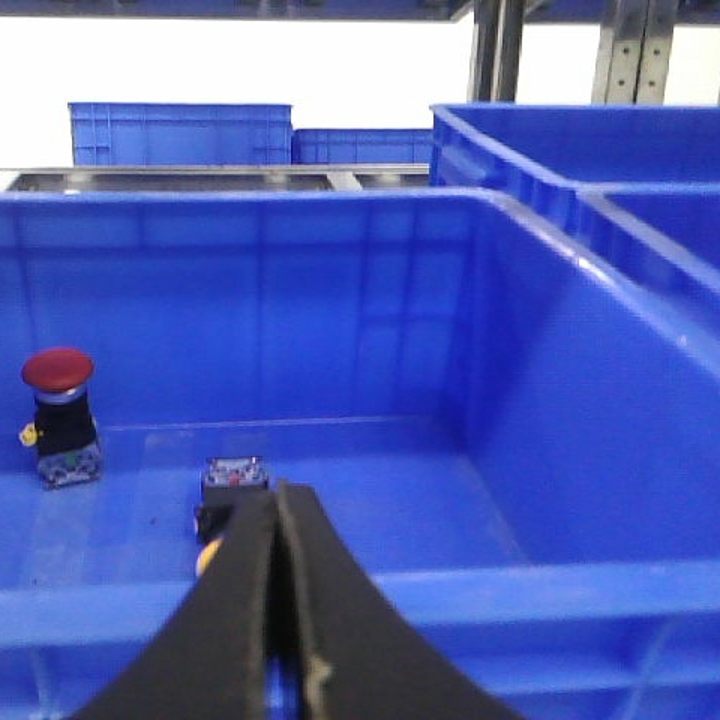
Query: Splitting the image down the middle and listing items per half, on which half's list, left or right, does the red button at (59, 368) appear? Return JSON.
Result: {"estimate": "left"}
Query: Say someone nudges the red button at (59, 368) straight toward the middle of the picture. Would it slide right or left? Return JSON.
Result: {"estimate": "right"}
